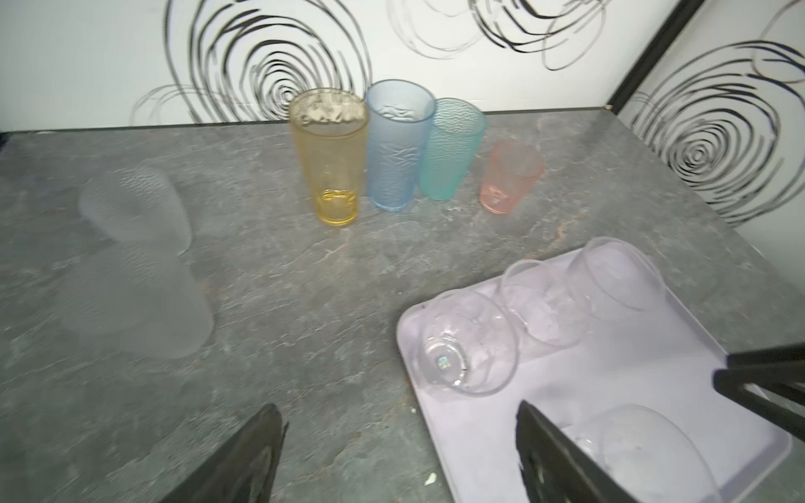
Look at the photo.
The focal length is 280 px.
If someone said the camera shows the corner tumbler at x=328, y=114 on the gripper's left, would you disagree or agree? agree
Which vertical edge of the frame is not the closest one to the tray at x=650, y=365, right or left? left
